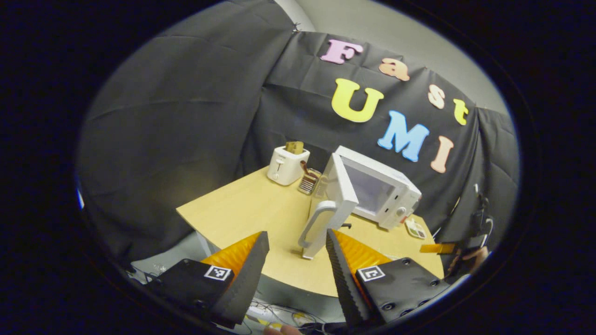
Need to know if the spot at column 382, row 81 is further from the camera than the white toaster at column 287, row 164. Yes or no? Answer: Yes.
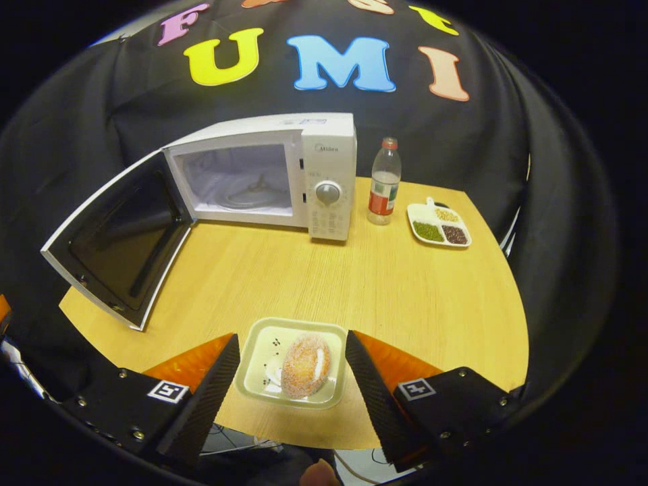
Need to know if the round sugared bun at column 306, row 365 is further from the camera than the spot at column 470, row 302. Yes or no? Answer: No.
